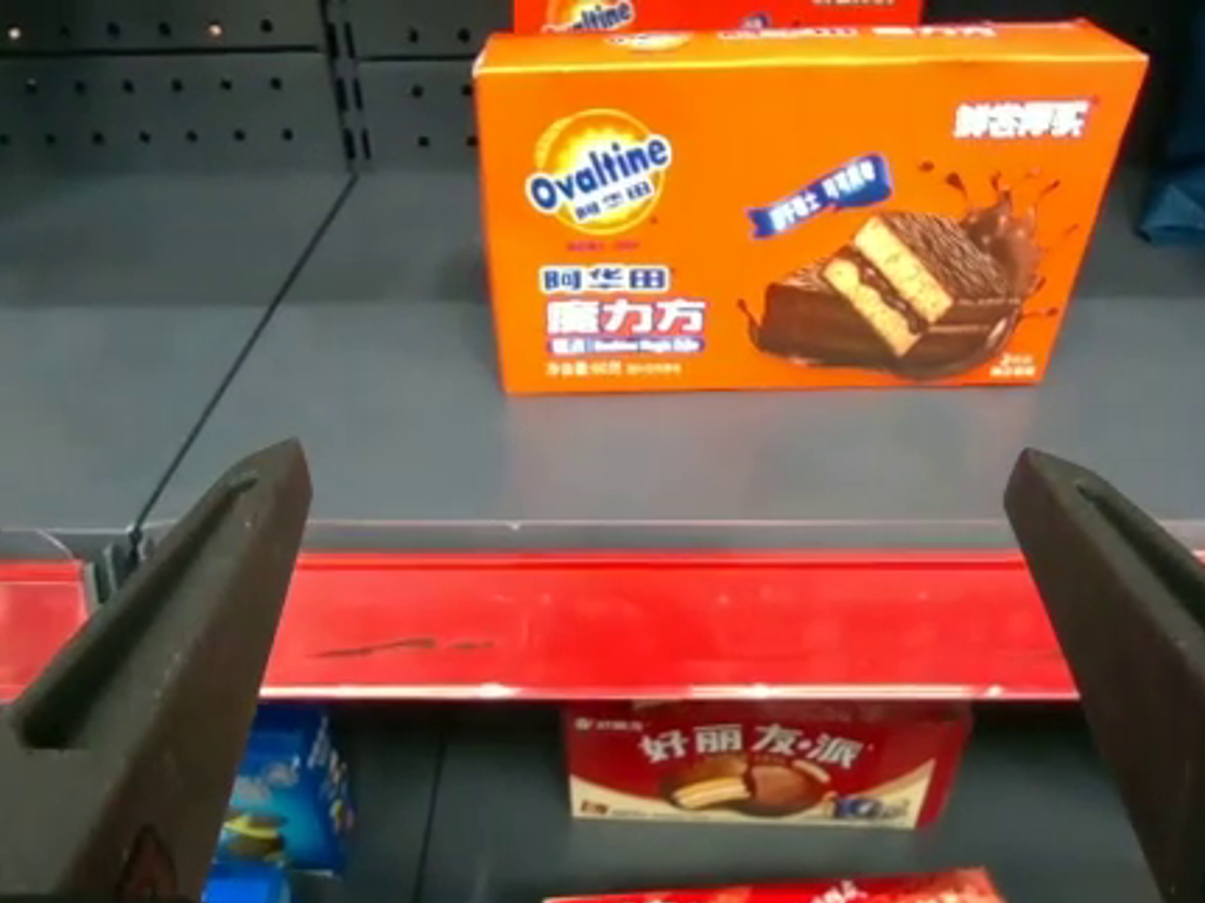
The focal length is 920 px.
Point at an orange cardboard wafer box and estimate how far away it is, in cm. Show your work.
Position in the image: (792, 205)
Opposite edges: (484, 215), (1099, 201)
Size in pixels = sqrt((1099 - 484)^2 + (215 - 201)^2) = 615 px
Real size: about 18.4 cm
Distance = focal length * real size / size in pixels = 920 * 18.4 / 615 = 27.5 cm
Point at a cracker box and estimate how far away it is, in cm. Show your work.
Position in the image: (812, 764)
Opposite edges: (567, 758), (953, 766)
Size in pixels = sqrt((953 - 567)^2 + (766 - 758)^2) = 386 px
Real size: about 26.1 cm
Distance = focal length * real size / size in pixels = 920 * 26.1 / 386 = 62.2 cm
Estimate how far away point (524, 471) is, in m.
0.275
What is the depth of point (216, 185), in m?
0.466
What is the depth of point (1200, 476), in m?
0.267
